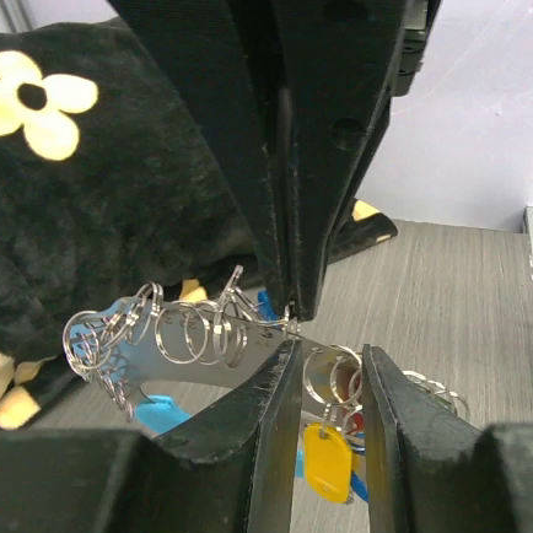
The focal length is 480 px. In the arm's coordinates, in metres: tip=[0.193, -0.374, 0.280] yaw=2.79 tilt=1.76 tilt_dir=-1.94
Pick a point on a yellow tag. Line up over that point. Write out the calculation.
Yellow tag: at (327, 451)
Where the gripper would land: (329, 351)
Gap right in the picture ≈ -0.004 m
Gap up in the picture ≈ -0.004 m
Picture right, in the arm's axes = (cos(yaw), sin(yaw)) = (cos(2.79), sin(2.79)) = (-0.939, 0.344)
Picture up, in the arm's axes = (-sin(yaw), cos(yaw)) = (-0.344, -0.939)
Move = gap right * picture right + gap up * picture up = -0.004 * (-0.939, 0.344) + (-0.004) * (-0.344, -0.939) = (0.005, 0.002) m
New position = tip + move = (0.193, -0.374) + (0.005, 0.002) = (0.198, -0.372) m
Length of the move = sqrt(0.005^2 + 0.002^2) = 0.005 m
Lined up to begin with (within 0.02 m)? 0.005 < 0.02, so yes
